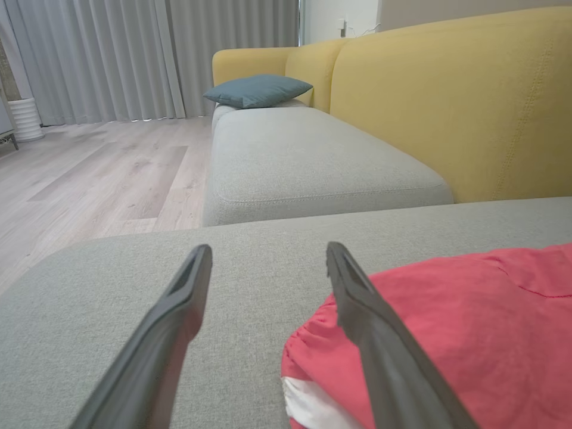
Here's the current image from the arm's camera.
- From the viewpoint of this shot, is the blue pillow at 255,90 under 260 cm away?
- yes
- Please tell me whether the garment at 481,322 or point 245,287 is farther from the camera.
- point 245,287
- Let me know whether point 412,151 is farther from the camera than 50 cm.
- yes
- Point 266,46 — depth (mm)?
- around 3363 mm
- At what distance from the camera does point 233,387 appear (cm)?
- around 20.2 cm
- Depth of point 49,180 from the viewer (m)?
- around 1.638 m
